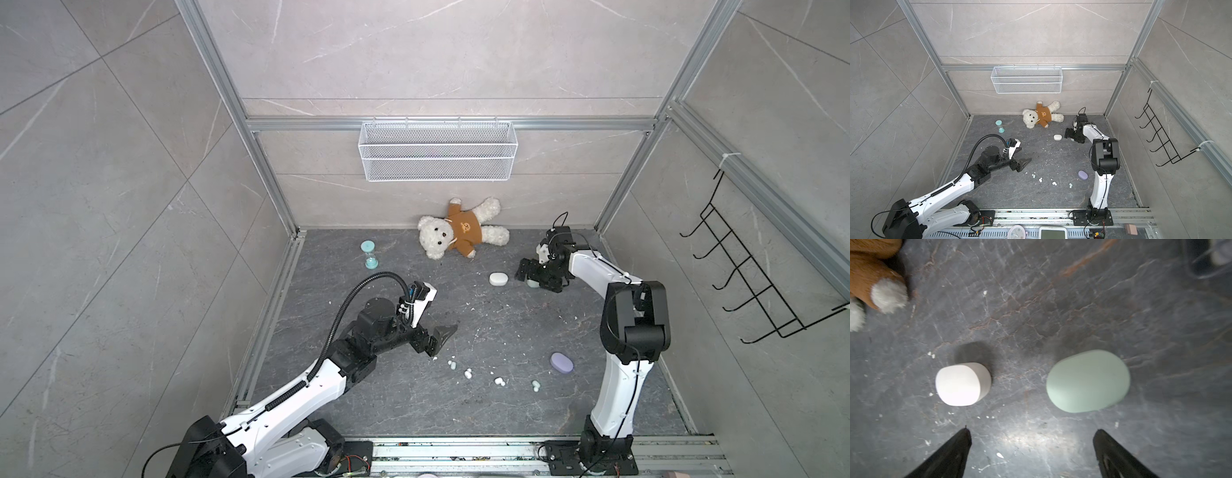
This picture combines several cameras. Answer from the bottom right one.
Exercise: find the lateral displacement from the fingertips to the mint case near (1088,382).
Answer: Right 0.041 m.
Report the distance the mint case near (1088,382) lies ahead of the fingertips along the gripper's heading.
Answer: 0.017 m.
